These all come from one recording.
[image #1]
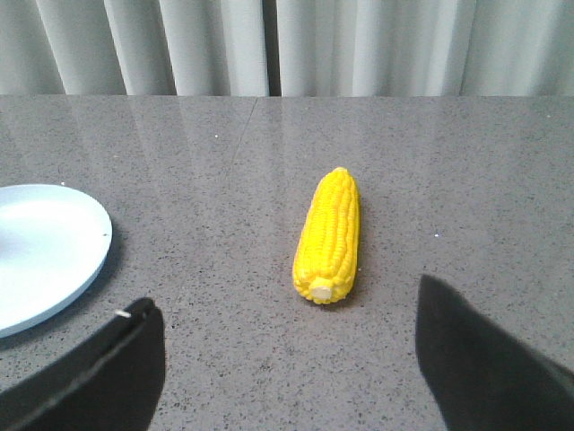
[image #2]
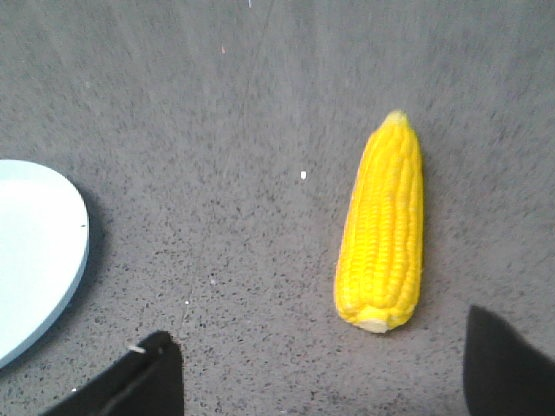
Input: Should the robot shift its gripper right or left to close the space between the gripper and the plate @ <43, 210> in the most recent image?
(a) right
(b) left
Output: (b) left
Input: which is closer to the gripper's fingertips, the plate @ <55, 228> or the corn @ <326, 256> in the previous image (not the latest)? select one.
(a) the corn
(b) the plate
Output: (a) the corn
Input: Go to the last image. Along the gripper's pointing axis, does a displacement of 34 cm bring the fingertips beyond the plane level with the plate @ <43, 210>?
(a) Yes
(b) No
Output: (a) Yes
